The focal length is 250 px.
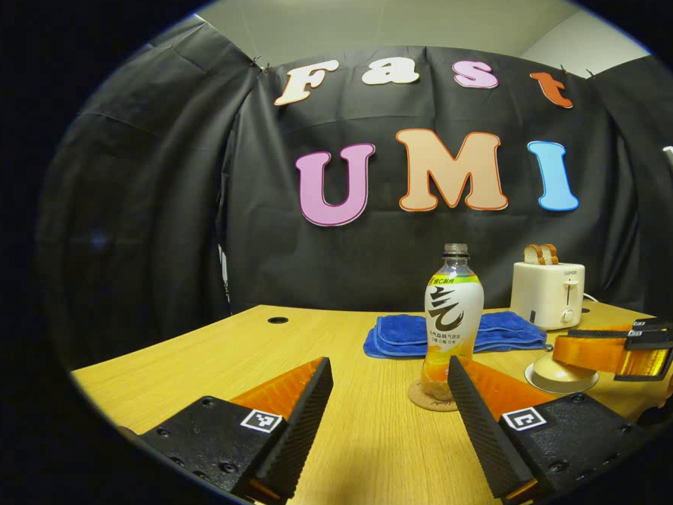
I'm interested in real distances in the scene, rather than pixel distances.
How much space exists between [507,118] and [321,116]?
694 mm

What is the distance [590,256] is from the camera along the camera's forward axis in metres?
0.468

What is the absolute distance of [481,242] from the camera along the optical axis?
620 mm

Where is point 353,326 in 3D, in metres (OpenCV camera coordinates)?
(0.035, 0.196, 0.540)

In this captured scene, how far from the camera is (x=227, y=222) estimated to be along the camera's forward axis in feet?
2.630

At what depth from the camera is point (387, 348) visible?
0.366 meters

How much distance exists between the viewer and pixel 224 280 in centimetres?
81.0

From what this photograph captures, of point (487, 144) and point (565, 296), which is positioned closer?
point (565, 296)

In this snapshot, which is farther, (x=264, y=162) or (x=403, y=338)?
(x=264, y=162)

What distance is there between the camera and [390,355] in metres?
0.352

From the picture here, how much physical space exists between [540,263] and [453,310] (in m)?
0.389

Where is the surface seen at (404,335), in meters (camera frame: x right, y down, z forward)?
(0.114, 0.167, 0.390)

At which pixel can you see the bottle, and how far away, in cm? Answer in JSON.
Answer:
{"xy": [453, 314], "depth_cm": 20.1}

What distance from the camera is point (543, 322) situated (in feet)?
1.087

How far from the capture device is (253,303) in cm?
79.8

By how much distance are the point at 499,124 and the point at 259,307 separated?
3.571 ft

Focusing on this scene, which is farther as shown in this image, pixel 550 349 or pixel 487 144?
pixel 487 144

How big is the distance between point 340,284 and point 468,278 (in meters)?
0.554
